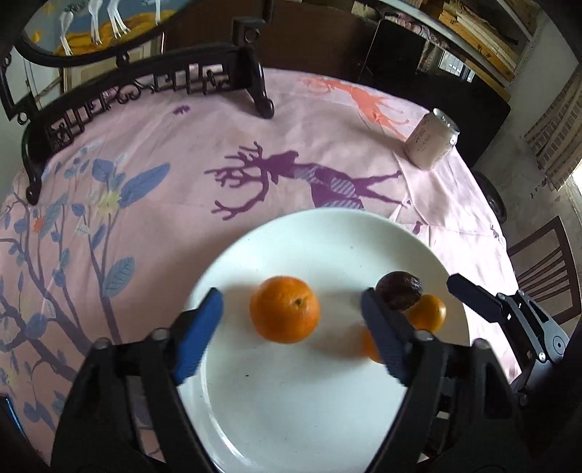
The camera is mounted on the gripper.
The large orange at x=284, y=309 to pixel x=230, y=363, how far? Use m.
=> 0.062 metres.
Quick one: depth of the large orange at x=284, y=309? Use m.
=> 0.127 metres.
Depth of pixel x=172, y=103 from the viewer? Use m.
=> 0.265 metres.
Need the closer of pixel x=230, y=363 and pixel x=463, y=169 to the camera.
=> Pixel x=230, y=363.
